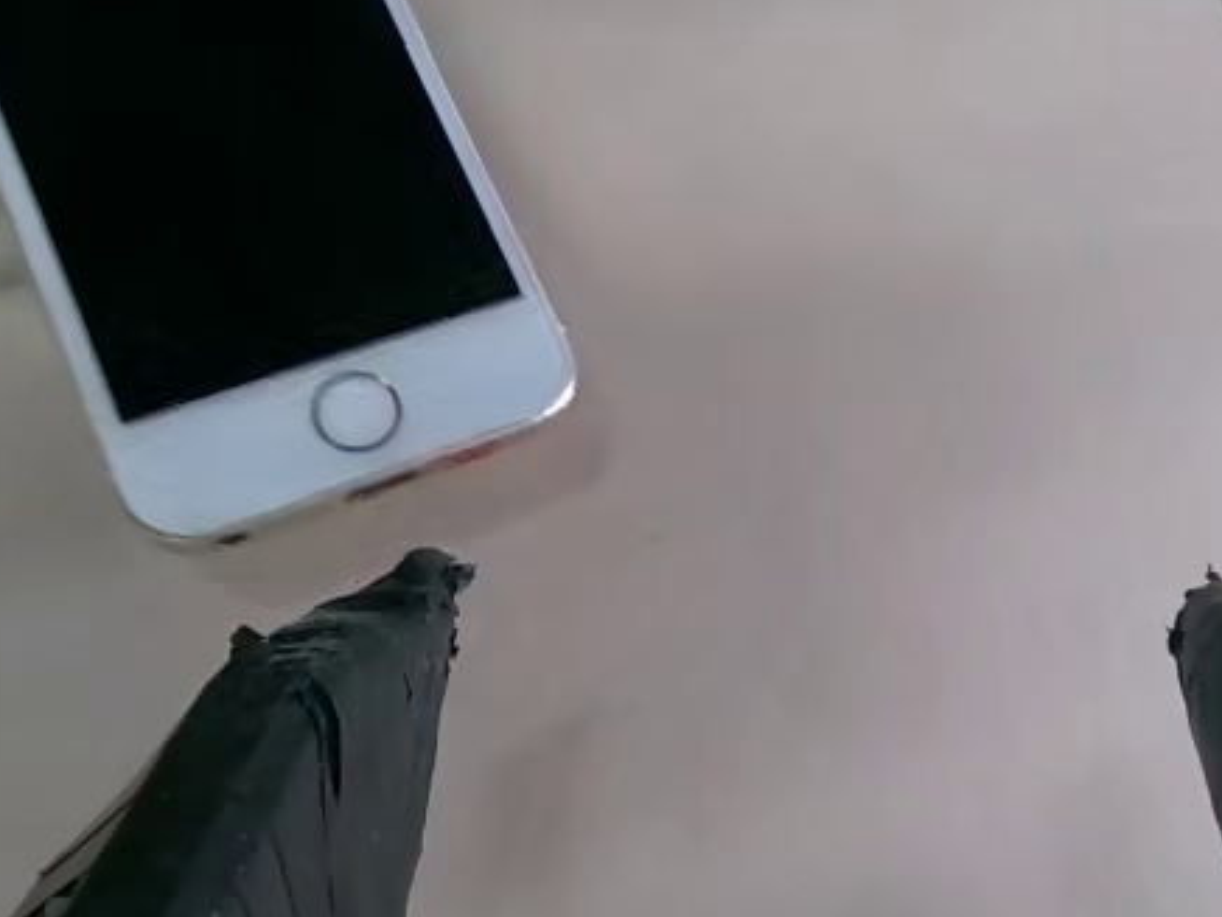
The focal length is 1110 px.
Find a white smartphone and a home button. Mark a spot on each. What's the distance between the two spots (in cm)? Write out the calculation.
White smartphone: at (284, 273), depth ≈ 13.8 cm
Home button: at (354, 405), depth ≈ 13.7 cm
Difference across the image ≈ 1.9 cm
Depth difference = 13.8 - 13.7 = 0.1 cm
Total distance = sqrt(difference across the image^2 + depth difference^2) = sqrt(1.9^2 + 0.1^2) = 1.9 cm
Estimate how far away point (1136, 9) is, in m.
0.209
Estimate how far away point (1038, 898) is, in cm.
15.0
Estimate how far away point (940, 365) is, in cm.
17.7
